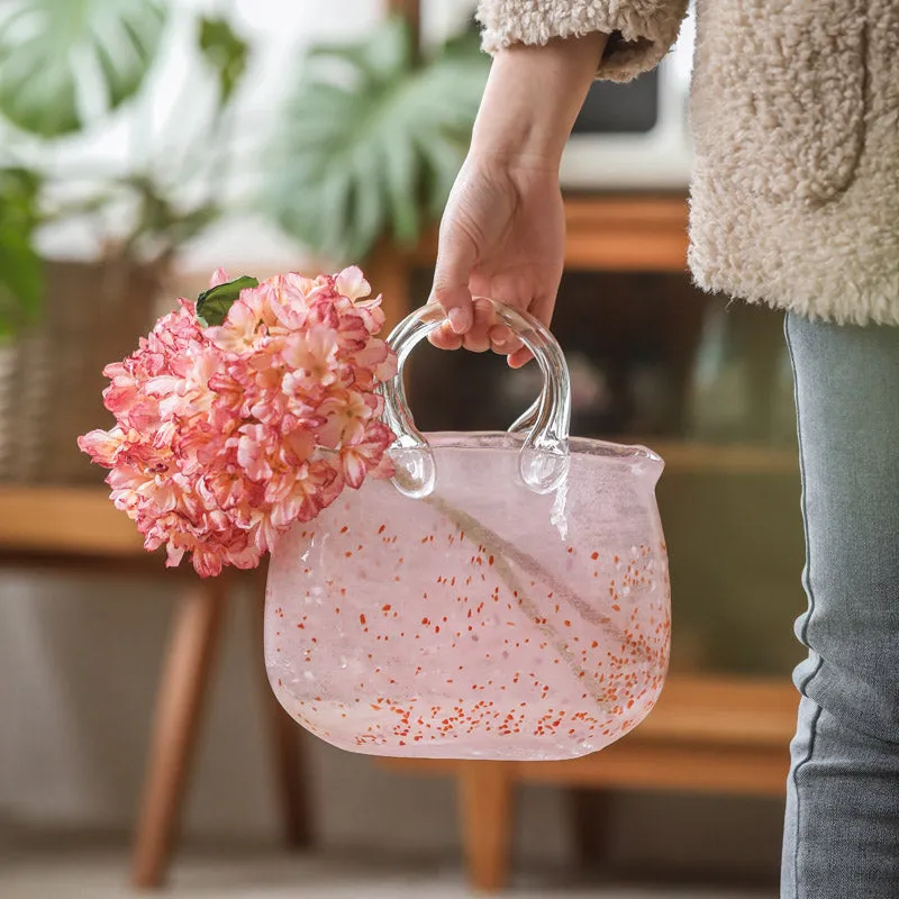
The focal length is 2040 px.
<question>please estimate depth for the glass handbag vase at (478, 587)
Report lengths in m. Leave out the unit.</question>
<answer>1.115</answer>
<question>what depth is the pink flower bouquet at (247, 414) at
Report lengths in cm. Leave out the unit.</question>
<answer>108.3</answer>
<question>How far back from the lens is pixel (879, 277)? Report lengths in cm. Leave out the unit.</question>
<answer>110.0</answer>
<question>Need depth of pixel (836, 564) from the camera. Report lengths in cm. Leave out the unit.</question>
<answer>111.0</answer>
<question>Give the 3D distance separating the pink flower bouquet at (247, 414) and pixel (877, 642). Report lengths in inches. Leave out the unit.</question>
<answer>14.2</answer>
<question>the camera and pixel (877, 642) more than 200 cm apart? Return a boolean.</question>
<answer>false</answer>
